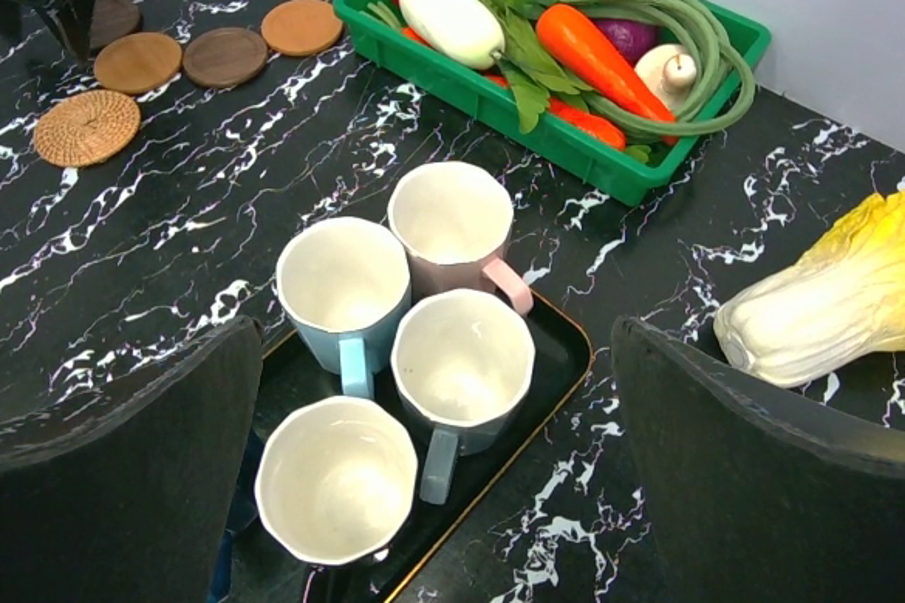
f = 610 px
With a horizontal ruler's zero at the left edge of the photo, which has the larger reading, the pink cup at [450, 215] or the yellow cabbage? the yellow cabbage
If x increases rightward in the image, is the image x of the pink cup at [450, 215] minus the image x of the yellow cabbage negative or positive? negative
